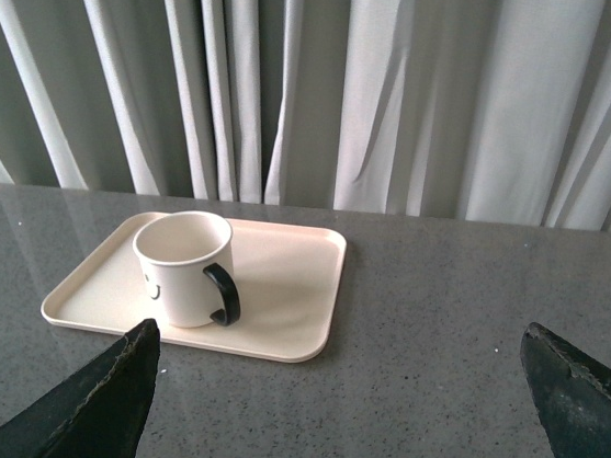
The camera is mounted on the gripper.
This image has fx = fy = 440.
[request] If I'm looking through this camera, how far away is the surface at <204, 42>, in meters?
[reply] 0.566 meters from the camera.
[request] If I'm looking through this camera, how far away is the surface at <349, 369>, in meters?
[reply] I'd estimate 0.397 meters.
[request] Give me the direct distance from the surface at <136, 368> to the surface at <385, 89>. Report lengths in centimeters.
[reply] That's roughly 49.1 centimeters.
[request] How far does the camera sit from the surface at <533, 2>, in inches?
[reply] Approximately 18.1 inches.
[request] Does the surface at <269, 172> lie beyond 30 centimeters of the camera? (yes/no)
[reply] Yes
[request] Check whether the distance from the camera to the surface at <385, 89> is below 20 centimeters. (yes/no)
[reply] No
